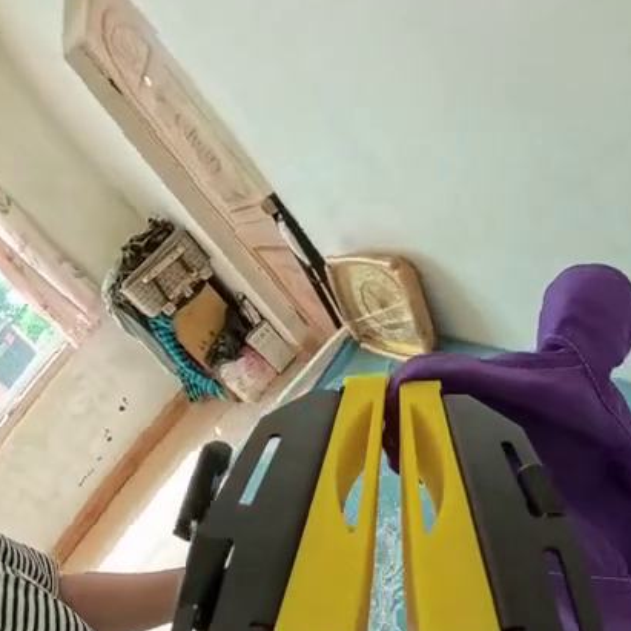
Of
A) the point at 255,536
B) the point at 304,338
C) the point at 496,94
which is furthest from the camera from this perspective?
the point at 304,338

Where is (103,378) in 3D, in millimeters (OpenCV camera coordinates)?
(-1305, 339, 2499)

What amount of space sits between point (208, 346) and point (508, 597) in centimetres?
234.3

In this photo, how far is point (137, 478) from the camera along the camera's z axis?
8.663 feet

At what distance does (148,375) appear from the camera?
2641 millimetres

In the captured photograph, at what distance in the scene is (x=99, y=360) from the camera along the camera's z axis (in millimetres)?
2478

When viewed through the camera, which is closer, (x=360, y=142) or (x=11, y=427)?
(x=360, y=142)

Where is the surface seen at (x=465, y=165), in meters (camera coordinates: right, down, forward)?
(0.235, -0.252, 0.663)

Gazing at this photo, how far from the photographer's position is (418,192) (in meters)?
0.79

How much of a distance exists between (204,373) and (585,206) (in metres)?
2.13

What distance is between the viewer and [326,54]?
695 mm

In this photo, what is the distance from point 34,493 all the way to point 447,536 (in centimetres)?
303.5

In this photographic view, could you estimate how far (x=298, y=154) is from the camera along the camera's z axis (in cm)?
99.1

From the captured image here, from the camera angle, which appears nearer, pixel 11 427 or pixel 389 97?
pixel 389 97

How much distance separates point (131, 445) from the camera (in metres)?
2.63

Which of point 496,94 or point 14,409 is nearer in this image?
point 496,94

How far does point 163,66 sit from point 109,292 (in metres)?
1.19

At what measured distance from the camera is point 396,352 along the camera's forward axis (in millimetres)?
1142

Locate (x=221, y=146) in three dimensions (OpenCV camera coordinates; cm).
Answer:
(-31.2, -54.8, 136.9)

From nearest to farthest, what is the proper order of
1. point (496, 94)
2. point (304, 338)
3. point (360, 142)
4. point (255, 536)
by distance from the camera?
point (255, 536) → point (496, 94) → point (360, 142) → point (304, 338)

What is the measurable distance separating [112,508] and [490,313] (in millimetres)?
2715

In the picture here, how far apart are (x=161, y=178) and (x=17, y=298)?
1.25 metres

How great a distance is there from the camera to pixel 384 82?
655mm
